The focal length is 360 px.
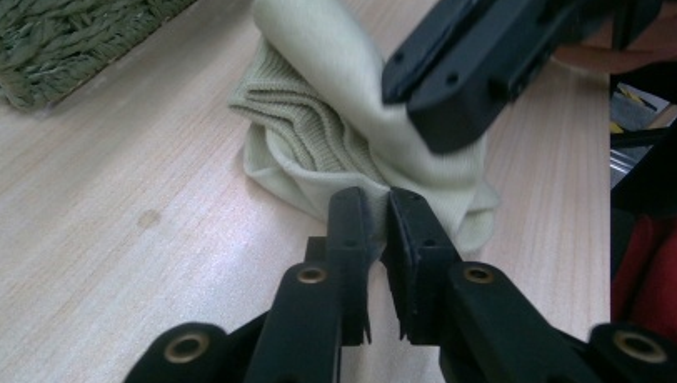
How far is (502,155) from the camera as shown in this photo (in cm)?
15.3

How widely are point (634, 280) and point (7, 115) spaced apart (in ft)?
0.978

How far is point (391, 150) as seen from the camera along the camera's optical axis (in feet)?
0.296

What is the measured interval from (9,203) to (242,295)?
0.233ft

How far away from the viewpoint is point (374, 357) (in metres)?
0.101

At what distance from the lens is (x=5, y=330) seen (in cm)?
8.8

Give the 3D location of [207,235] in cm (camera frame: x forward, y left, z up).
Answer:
(10.9, 4.0, -1.3)

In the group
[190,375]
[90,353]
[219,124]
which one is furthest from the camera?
[219,124]

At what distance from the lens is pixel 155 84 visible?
0.134m

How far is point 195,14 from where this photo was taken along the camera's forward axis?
0.156 m

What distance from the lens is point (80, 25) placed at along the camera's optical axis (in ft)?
0.382

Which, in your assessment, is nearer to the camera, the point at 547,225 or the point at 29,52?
the point at 29,52

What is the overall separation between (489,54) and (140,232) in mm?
104

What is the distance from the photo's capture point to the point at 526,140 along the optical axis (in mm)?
160

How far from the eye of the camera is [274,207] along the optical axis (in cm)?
11.8

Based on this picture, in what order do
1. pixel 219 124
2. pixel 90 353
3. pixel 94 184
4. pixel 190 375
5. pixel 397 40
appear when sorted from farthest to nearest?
pixel 397 40, pixel 219 124, pixel 94 184, pixel 90 353, pixel 190 375

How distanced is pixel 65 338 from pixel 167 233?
1.36 inches

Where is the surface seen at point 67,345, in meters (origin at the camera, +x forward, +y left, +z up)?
(0.088, 0.067, -0.038)

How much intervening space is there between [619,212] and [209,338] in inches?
11.45

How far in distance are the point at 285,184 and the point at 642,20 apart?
4.47 inches

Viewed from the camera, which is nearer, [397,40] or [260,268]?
[260,268]

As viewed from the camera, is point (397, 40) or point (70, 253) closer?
point (70, 253)

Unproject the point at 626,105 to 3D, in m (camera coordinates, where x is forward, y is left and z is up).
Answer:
(1.299, -1.045, 0.312)
